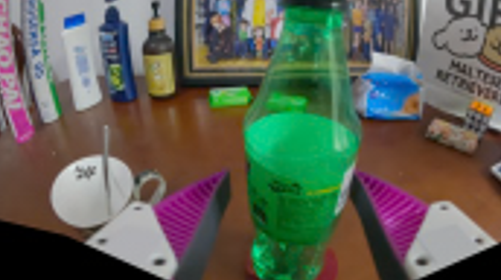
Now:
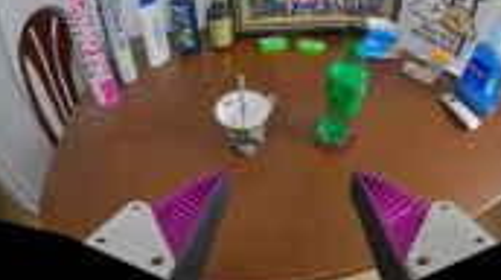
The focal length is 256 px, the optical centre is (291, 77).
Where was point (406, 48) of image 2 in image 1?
[431, 102]
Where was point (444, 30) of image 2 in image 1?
[483, 67]
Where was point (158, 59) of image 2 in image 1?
[84, 102]
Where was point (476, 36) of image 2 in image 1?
out of view
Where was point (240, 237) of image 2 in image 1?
out of view
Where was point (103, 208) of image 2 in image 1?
out of view
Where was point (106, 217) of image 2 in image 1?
out of view
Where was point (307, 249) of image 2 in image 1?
out of view
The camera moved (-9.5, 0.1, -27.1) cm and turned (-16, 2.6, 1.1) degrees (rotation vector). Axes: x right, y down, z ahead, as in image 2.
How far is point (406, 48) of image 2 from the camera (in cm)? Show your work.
Same point in image 1: (431, 102)
Lens distortion: too large to triangulate
Depth ≈ 81.8 cm
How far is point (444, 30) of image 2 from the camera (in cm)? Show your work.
Same point in image 1: (483, 67)
Lens distortion: too large to triangulate
Depth ≈ 68.7 cm
